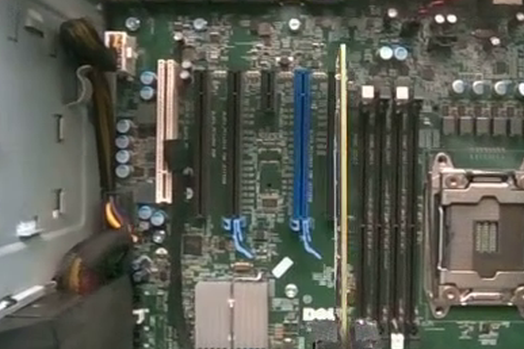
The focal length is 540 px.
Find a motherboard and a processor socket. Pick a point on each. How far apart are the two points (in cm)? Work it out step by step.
Motherboard: at (482, 138), depth: about 33.2 cm
Processor socket: at (485, 217), depth: about 33.0 cm
Offset in the image plane: about 4.9 cm
Depth offset = 33.2 - 33.0 = 0.2 cm
Total distance = sqrt(offset in the image plane^2 + depth offset^2) = sqrt(4.9^2 + 0.2^2) = 4.9 cm
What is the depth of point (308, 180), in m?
0.324
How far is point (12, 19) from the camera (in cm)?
22.7
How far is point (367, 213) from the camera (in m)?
0.329
